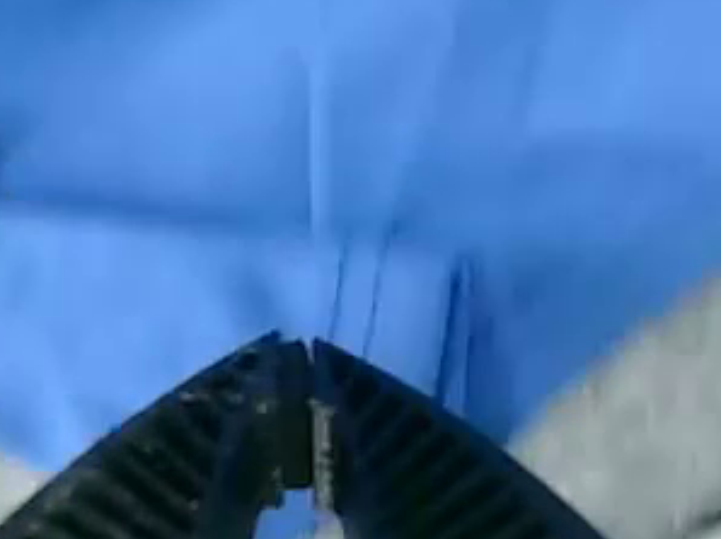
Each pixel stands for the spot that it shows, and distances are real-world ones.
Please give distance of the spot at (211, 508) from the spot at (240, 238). 6.7 cm.
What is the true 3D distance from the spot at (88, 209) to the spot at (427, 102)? 5.4 cm.
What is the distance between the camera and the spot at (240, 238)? 16.6 cm.
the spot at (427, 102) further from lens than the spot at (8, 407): No.
